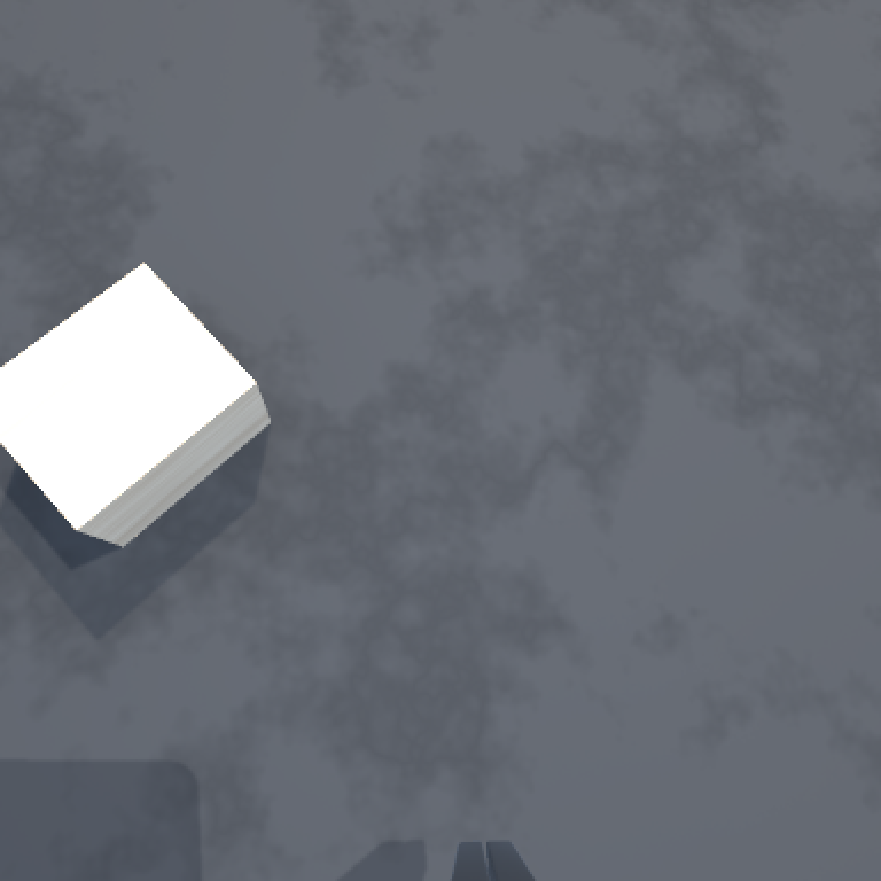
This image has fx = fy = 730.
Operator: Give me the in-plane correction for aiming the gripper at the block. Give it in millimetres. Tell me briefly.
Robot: 66 millimetres to the left and 73 millimetres up.
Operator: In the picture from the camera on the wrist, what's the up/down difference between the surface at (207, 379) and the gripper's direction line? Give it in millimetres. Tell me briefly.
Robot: About 79 millimetres up.
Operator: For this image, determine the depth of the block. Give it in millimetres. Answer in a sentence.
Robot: It's 136 millimetres away.
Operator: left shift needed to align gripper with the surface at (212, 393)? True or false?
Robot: True.
